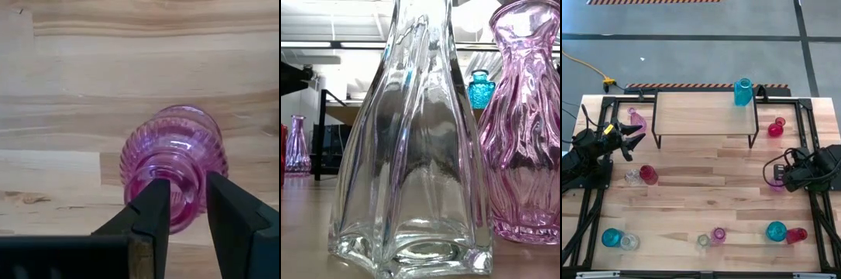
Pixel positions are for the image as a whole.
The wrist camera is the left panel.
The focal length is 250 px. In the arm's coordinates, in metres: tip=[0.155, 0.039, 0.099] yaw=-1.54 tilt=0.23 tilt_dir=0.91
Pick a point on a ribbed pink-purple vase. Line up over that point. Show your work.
Ribbed pink-purple vase: pixel (174, 155)
Where the gripper would land: (188, 182)
Gap right in the image ≈ -0.007 m
Gap up in the image ≈ 0.010 m
Image right, in the arm's axes = (cos(yaw), sin(yaw)) = (cos(-1.54), sin(-1.54)) = (0.031, -1.000)
Image up, in the arm's axes = (-sin(yaw), cos(yaw)) = (1.000, 0.031)
Move = gap right * image right + gap up * image up = -0.007 * (0.031, -1.000) + 0.010 * (1.000, 0.031) = (0.010, 0.007) m
New position = tip + move = (0.155, 0.039) + (0.010, 0.007) = (0.165, 0.046) m
Distance to move = sqrt(0.010^2 + 0.007^2) = 0.012 m
Lined up before the move (within 0.02 m)? 0.012 < 0.02, so yes
